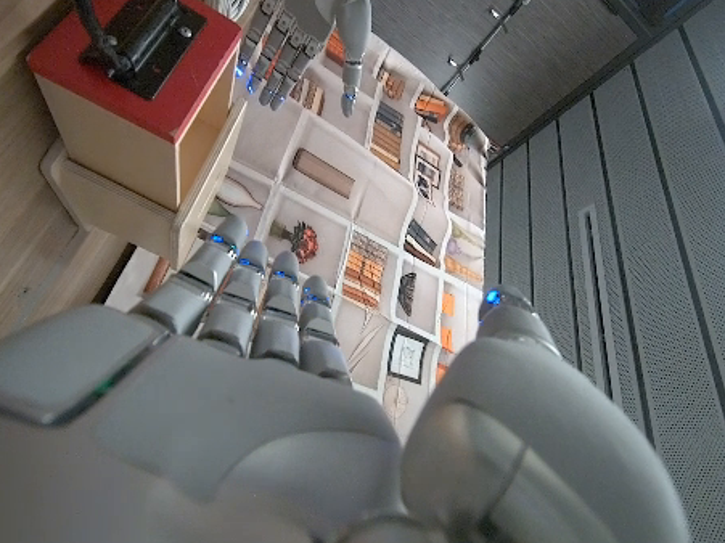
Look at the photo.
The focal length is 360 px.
Say how far the point at (557,249) is from the point at (512,90). I need it in metres.
Approx. 0.96 meters.
Please tell me the depth of the point at (606,322) as seen from the camera. I need it in metres.
Approx. 1.45 meters.
Relative to the camera, is the point at (593,153) nearer than the point at (145,289)? True or false?
False.
closer to camera: the point at (557,249) or the point at (512,90)?
The point at (557,249).
Relative to the camera, is the point at (520,34) farther off than the point at (251,188)? True or false?
True.
